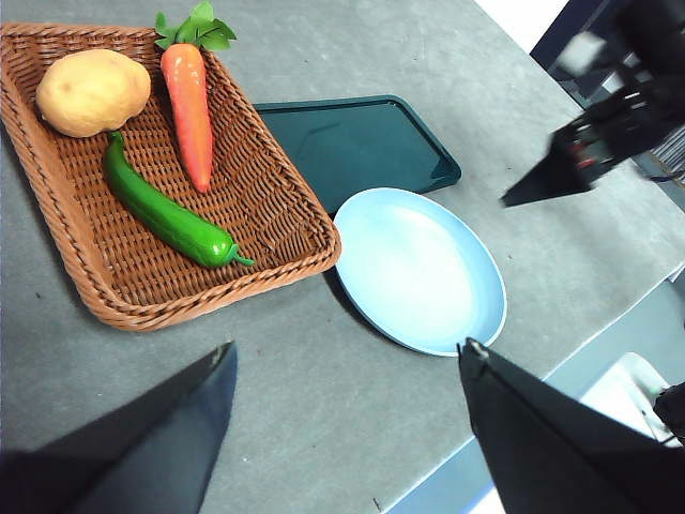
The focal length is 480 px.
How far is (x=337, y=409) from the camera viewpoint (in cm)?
38.2

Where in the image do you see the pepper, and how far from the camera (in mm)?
(166,214), 371 mm

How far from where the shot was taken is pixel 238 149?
1.482ft

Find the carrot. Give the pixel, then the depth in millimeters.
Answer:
(189, 102), 433 millimeters

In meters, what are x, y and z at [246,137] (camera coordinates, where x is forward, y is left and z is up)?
(0.447, 0.095, 0.110)

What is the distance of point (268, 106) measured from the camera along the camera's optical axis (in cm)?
55.7

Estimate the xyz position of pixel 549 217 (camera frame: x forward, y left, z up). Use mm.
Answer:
(689, -281, 56)

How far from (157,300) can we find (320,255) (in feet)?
0.408

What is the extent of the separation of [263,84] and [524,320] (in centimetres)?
41.2

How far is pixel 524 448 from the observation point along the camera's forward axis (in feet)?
0.312

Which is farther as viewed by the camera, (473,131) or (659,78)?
(473,131)

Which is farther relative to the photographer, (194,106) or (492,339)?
(492,339)

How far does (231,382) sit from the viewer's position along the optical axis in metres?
0.122

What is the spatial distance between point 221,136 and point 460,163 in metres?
0.348

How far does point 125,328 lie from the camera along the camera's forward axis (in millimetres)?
291

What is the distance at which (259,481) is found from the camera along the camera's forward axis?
0.328 meters

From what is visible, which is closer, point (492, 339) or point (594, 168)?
point (594, 168)

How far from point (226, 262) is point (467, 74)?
25.55 inches

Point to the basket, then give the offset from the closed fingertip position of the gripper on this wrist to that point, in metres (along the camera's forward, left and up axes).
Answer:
(94, 287), offset (0.160, 0.153, 0.009)

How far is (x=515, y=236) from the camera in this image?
0.630m
